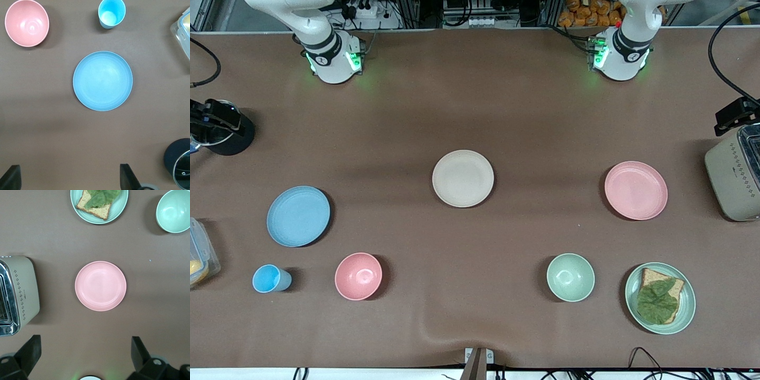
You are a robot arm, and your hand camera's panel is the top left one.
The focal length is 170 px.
Query: Check whether the width of the light blue plate located at (102,80) is under 40 centimeters. Yes or no?
Result: yes
Query: Guess how far the light blue plate located at (102,80) is from the lens. (Unit: cm) Leave out the unit.
Result: 59
